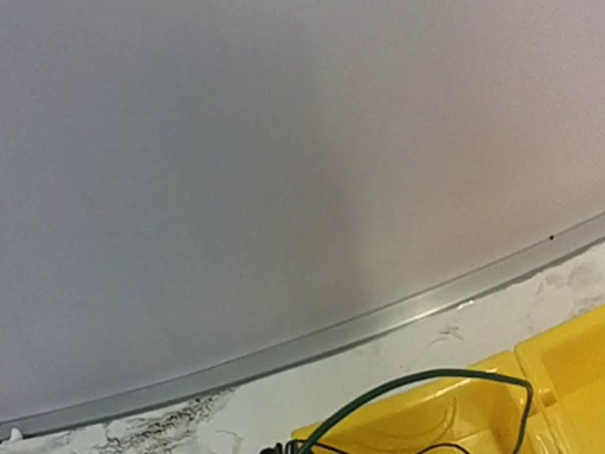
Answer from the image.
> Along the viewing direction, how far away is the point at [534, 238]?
343 millimeters.
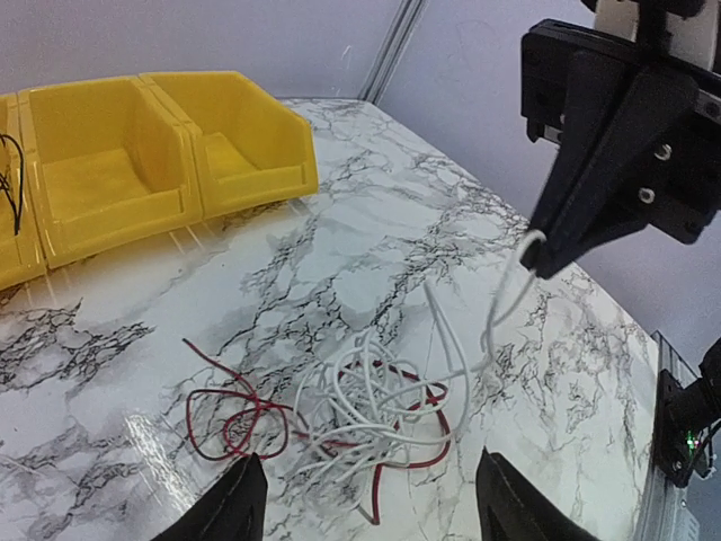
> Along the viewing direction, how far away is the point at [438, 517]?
200 millimeters.
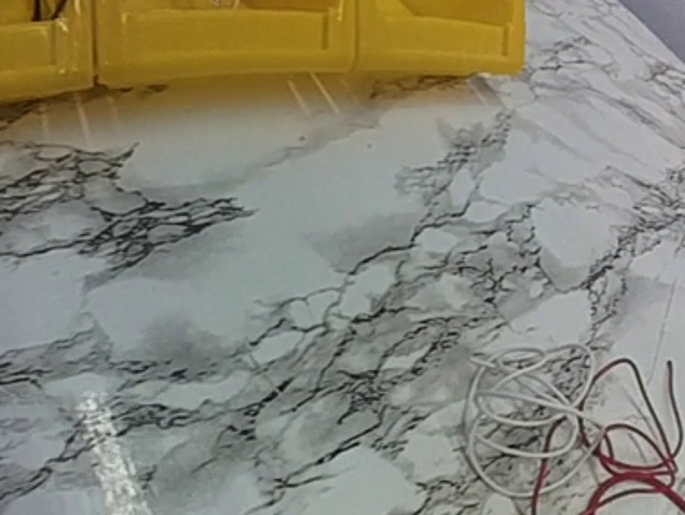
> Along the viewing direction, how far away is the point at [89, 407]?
173 millimeters.
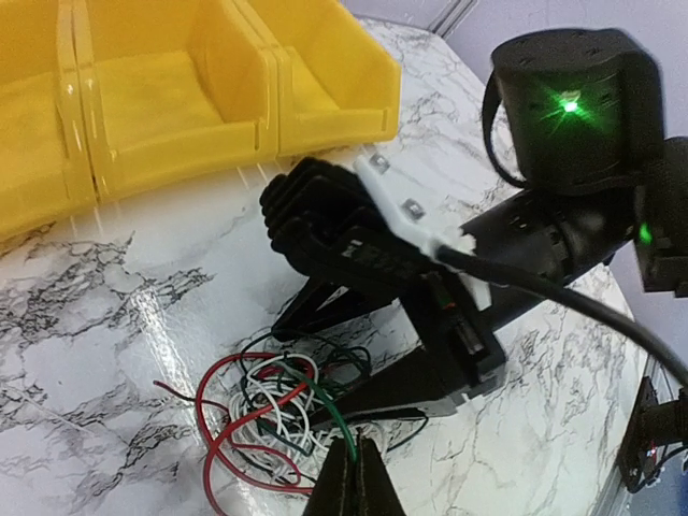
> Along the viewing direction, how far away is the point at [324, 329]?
212 millimeters.
